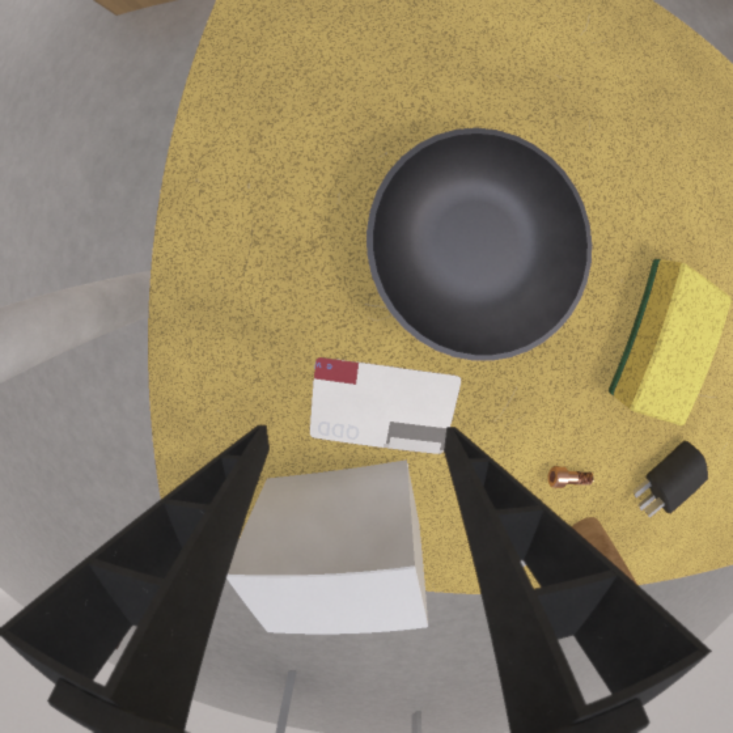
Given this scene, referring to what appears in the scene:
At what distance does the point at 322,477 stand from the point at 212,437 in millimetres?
81

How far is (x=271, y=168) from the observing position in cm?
17.1

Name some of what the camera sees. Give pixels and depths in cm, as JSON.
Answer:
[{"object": "bowl", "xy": [479, 244], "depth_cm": 17.7}, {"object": "sponge", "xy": [670, 343], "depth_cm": 16.0}, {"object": "card", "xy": [382, 405], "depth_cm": 21.4}, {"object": "plug", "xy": [673, 479], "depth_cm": 19.6}, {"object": "box", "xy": [334, 554], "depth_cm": 16.0}, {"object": "bolt", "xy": [571, 477], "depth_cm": 21.4}]

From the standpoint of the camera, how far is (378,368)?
8.11 inches

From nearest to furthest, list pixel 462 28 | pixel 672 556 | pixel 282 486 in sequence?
pixel 462 28, pixel 282 486, pixel 672 556

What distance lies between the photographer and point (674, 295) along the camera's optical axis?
5.97 inches

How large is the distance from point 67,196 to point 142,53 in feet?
1.854

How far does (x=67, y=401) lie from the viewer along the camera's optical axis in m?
1.132

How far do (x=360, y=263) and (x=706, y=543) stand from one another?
512 mm

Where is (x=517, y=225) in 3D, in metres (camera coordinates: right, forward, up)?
(0.081, 0.172, 0.076)

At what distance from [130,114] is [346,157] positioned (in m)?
1.186

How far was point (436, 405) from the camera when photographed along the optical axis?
21.2cm

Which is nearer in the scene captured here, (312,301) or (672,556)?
(312,301)

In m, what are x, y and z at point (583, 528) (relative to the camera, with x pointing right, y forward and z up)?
(0.176, 0.234, -0.131)

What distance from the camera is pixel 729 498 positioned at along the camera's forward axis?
0.781 ft

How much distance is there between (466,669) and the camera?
1666mm

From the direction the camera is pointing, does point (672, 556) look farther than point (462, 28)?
Yes

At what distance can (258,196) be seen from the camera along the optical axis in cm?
17.7
